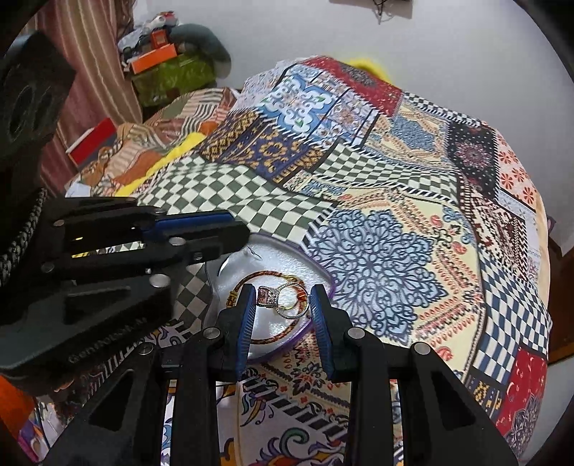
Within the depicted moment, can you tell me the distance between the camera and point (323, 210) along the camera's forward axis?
22.3cm

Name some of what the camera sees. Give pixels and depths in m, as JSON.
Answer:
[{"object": "dish", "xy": [325, 278], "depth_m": 0.148}, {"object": "pink stone", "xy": [263, 296], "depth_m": 0.121}]

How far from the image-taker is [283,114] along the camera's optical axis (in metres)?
0.349

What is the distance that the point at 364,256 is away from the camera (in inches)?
7.00

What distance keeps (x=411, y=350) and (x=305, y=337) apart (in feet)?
0.347

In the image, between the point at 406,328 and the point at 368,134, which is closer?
the point at 406,328

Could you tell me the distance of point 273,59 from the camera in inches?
40.84

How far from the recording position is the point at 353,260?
7.02 inches

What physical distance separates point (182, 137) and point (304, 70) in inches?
21.12

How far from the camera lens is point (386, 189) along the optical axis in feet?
0.749

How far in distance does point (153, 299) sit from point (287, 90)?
0.413m

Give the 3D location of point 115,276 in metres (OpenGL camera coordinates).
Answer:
(-0.063, -0.015, -0.067)

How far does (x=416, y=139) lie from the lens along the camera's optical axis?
377 mm

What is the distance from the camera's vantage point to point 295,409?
11.0 cm

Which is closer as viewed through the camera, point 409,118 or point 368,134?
point 368,134

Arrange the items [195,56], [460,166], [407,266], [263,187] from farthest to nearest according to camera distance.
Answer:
[195,56] → [460,166] → [263,187] → [407,266]

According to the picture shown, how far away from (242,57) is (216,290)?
154.8 centimetres

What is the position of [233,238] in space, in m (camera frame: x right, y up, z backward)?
(-0.026, -0.001, -0.125)
